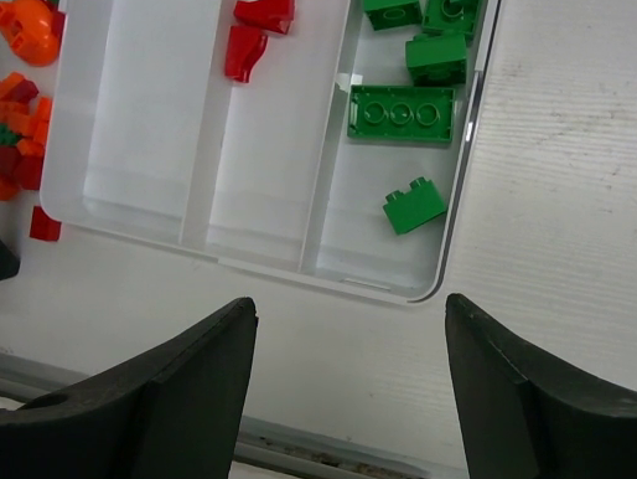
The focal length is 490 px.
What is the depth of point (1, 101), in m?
0.355
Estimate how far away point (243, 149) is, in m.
0.327
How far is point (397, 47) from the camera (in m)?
0.304
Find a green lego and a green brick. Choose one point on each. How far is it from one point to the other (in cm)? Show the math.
Green lego: pixel (409, 209), depth ~ 27.7 cm
Green brick: pixel (407, 114), depth ~ 29.7 cm
Offset across the image ~ 5.9 cm
Depth offset = 29.7 - 27.7 = 2.0 cm
Straight-line distance = sqrt(offset across the image**2 + depth offset**2) = sqrt(5.9**2 + 2.0**2) = 6.2 cm
